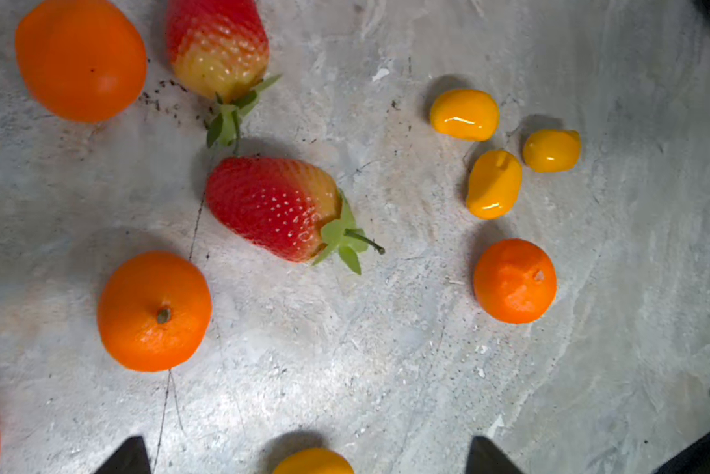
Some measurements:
How far away from the viewer does the paler strawberry near column 214, row 28 sit in inches?
Answer: Roughly 6.4 inches
width of the red strawberry near column 275, row 199 in inches?
Answer: Roughly 1.5 inches
Exceeds 4 inches in width: the tangerine near column 154, row 316?
Answer: No
The red strawberry near column 275, row 199, length end to end in inches?
Answer: Roughly 3.1 inches
Can you tell how far the red strawberry near column 275, row 199 is from the camera in inches?
Answer: Roughly 7.0 inches
